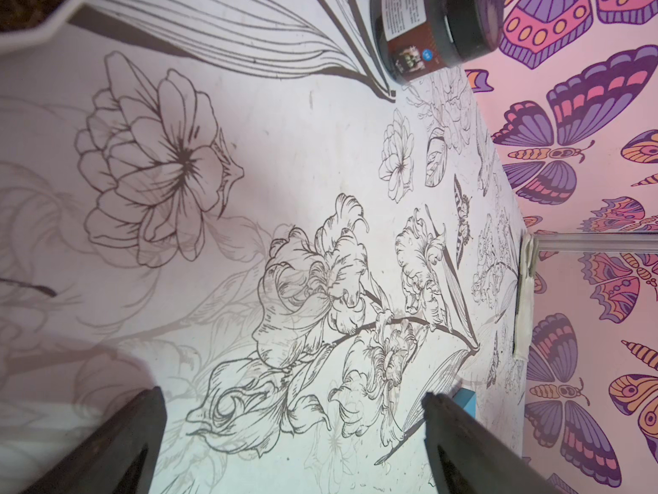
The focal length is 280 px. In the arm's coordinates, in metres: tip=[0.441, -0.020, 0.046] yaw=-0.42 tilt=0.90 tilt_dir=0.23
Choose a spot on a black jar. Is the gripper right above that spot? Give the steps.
Black jar: at (438, 34)
Where the gripper would land: (242, 377)
Offset right in the picture ≈ 0.105 m
Offset up in the picture ≈ 0.170 m
Picture right, in the arm's axes = (cos(yaw), sin(yaw)) = (cos(-0.42), sin(-0.42)) = (0.913, -0.408)
Picture up, in the arm's axes = (-sin(yaw), cos(yaw)) = (0.408, 0.913)
Move = offset right * picture right + offset up * picture up = 0.105 * (0.913, -0.408) + 0.170 * (0.408, 0.913) = (0.165, 0.112) m
New position = tip + move = (0.441, -0.020) + (0.165, 0.112) = (0.606, 0.092) m
Distance to move = sqrt(0.165^2 + 0.112^2) = 0.199 m
Lined up (within 0.02 m)? 0.199 >= 0.02, so no
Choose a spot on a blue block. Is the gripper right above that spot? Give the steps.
Blue block: at (467, 398)
Where the gripper would land: (242, 377)
Offset right in the picture ≈ 0.301 m
Offset up in the picture ≈ -0.107 m
Picture right, in the arm's axes = (cos(yaw), sin(yaw)) = (cos(-0.42), sin(-0.42)) = (0.913, -0.408)
Picture up, in the arm's axes = (-sin(yaw), cos(yaw)) = (0.408, 0.913)
Move = offset right * picture right + offset up * picture up = 0.301 * (0.913, -0.408) + (-0.107) * (0.408, 0.913) = (0.231, -0.220) m
New position = tip + move = (0.441, -0.020) + (0.231, -0.220) = (0.672, -0.240) m
Distance to move = sqrt(0.231^2 + (-0.220)^2) = 0.319 m
Lined up (within 0.02 m)? 0.319 >= 0.02, so no
